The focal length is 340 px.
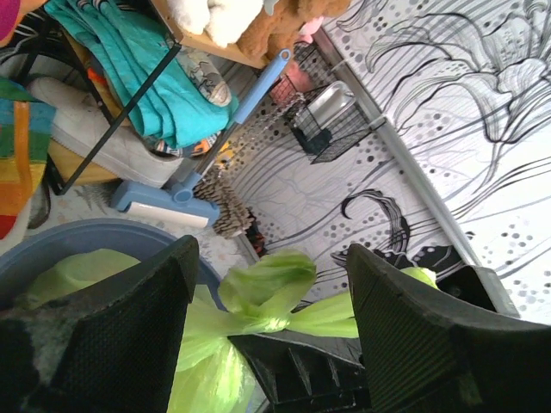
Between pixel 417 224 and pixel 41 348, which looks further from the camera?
pixel 417 224

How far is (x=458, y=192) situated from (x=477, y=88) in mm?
215

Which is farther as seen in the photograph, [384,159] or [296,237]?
[296,237]

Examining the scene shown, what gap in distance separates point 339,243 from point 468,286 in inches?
26.43

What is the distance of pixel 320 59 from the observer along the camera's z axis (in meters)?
0.803

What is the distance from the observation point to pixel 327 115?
0.676 m

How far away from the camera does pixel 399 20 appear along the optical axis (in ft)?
2.365

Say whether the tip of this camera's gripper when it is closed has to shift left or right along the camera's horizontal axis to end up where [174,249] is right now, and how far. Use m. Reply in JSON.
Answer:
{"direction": "left", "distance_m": 0.036}

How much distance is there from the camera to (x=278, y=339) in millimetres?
165

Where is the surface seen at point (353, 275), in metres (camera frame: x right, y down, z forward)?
(0.032, 0.026, 0.138)

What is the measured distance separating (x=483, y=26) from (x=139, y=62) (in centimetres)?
64.8

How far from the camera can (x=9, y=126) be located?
20.80 inches

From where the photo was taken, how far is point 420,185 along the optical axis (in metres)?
0.746

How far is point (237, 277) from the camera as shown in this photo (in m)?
0.162

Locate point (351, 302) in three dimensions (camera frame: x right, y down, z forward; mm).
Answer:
(32, 38, 142)

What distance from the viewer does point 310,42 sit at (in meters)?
0.752

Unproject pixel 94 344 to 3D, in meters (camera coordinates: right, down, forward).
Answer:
(-0.036, 0.027, 0.066)

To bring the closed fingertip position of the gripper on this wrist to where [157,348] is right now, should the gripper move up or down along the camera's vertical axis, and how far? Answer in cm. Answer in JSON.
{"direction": "down", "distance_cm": 2.7}

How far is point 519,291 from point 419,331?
2.598 feet

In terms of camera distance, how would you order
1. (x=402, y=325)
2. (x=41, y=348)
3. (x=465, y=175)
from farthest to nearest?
(x=465, y=175)
(x=402, y=325)
(x=41, y=348)

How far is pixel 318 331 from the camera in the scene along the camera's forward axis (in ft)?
0.525

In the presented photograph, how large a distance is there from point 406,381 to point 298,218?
0.850m

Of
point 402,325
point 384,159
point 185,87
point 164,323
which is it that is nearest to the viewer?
point 402,325

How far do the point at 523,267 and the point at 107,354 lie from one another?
0.824m

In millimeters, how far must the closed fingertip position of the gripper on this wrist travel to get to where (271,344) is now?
55

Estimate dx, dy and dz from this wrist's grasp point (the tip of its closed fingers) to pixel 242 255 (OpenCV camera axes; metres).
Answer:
(-0.085, 0.098, 0.732)

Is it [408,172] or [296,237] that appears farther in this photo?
[296,237]
